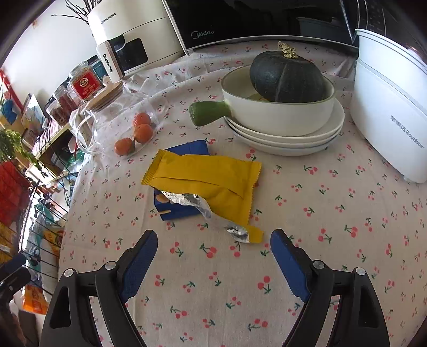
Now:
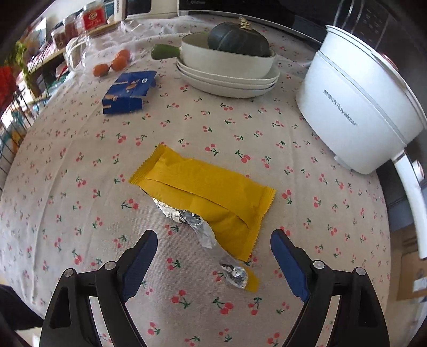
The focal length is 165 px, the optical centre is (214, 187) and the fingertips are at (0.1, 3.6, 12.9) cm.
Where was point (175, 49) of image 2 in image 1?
[222, 105]
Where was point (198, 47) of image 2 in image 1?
[252, 101]
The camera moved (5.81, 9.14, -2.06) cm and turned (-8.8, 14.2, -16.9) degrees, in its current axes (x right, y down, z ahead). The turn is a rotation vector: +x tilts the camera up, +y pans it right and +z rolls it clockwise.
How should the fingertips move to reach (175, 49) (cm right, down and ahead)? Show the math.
Match in image 1: (222, 105)
Lens distortion: too large to triangulate
Depth ≈ 17.9 cm
Right of the camera ≈ -5.9 cm
Down from the camera ≈ -21.1 cm
From the fingertips = (right, down, depth) − fingertips = (-5.9, -21.1, 17.9) − (0.1, 3.6, 12.9) = (-6.0, -24.7, 5.0) cm
Would closing now pinch that exact spot? no
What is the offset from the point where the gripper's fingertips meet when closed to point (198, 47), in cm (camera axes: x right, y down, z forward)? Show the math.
Match in image 1: (252, 101)
Lens distortion: too large to triangulate
Depth ≈ 15.6 cm
Right of the camera ≈ -2.2 cm
Down from the camera ≈ -18.3 cm
From the fingertips = (right, down, depth) − fingertips = (-2.2, -18.3, 15.6) − (0.1, 3.6, 12.9) = (-2.3, -21.9, 2.7) cm
Would closing now pinch that exact spot? no
